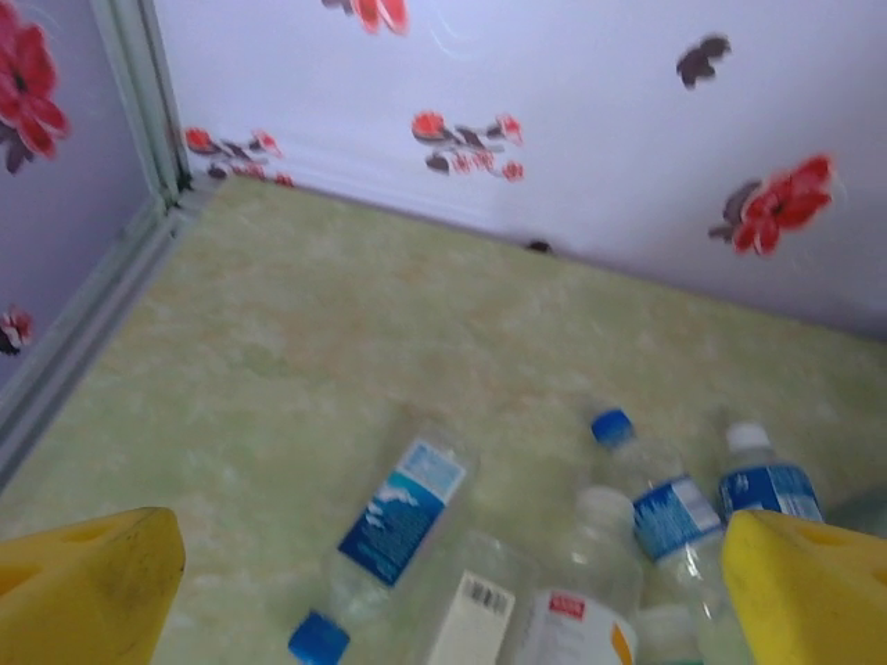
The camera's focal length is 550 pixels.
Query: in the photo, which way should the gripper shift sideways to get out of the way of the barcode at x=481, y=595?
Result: left
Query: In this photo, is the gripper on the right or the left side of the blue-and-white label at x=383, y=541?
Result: right
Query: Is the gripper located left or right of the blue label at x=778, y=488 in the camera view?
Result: left
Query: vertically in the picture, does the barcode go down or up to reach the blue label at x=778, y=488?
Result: up
